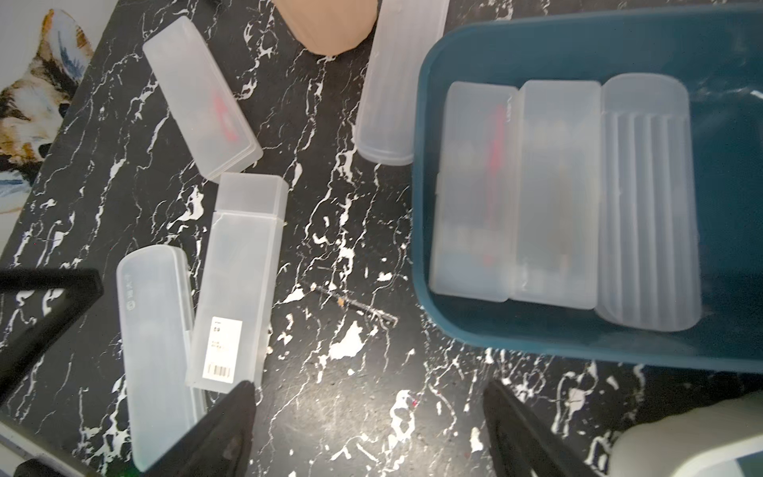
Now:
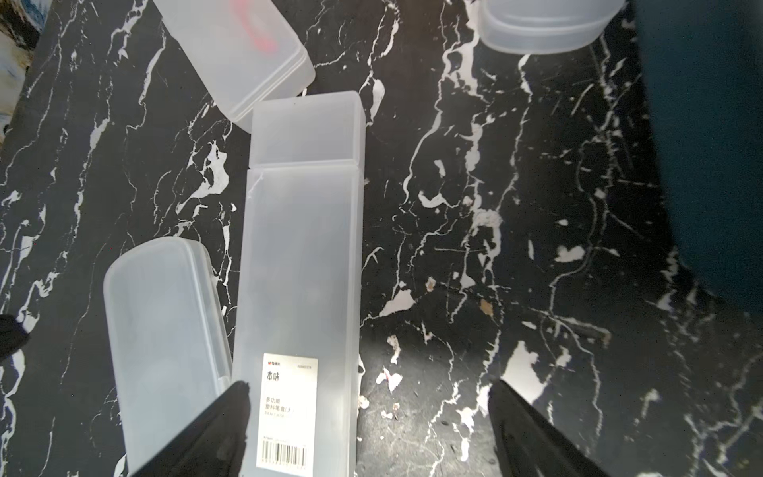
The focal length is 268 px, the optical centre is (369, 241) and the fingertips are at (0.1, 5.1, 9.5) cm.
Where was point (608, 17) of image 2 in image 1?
[412, 156]
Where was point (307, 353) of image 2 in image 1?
[237, 318]
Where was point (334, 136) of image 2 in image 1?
[265, 200]
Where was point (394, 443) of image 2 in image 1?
[283, 373]
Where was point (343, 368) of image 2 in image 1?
[255, 329]
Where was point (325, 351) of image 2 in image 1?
[248, 320]
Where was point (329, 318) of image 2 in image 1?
[253, 302]
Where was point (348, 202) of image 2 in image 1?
[269, 239]
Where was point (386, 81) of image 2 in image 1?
[303, 165]
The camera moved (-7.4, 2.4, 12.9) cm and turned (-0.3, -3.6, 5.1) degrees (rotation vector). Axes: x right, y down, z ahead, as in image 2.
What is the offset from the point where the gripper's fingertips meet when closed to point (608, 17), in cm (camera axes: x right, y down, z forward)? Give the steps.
Same point in image 1: (412, 156)
Lens distortion: small
Corrected for the turn = (412, 156) rotated by (0.3, 3.6, -5.1) degrees = (422, 149)
Disparity in x = 422 - 608 = -186 px
Pixels from centre = 422 - 369 = 53 px
Depth = (focal length * move right - pixels from centre * move ahead) / disparity = (268 * (-7.4) - 53 * 12.9) / (-186) = (-1983.2 - 683.7) / (-186) = -2666.9 / (-186) = 14.3 cm
Right of the camera: about 12.8 cm
Down from the camera: about -11.2 cm
From the fingertips = (right, down, depth) - fingertips = (12.8, -11.2, 14.3) - (0.1, 5.1, 9.5) = (12.7, -16.3, 4.8) cm
Between the fingers? no
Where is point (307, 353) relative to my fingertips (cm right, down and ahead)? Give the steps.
Same point in image 1: (237, 318)
Lens distortion: small
Corrected for the turn = (237, 318) rotated by (0.3, 3.6, -5.1) degrees = (264, 325)
Disparity in x = 264 - 307 = -43 px
Pixels from centre = 264 - 369 = -105 px
Depth = (focal length * move right - pixels from centre * move ahead) / disparity = (268 * (-7.4) - (-105) * 12.9) / (-43) = (-1983.2 - (-1354.5)) / (-43) = -628.7 / (-43) = 14.6 cm
Right of the camera: about -3.4 cm
Down from the camera: about 5.8 cm
From the fingertips = (right, down, depth) - fingertips = (-3.4, 5.8, 14.6) - (0.1, 5.1, 9.5) = (-3.5, 0.7, 5.1) cm
Between the fingers? no
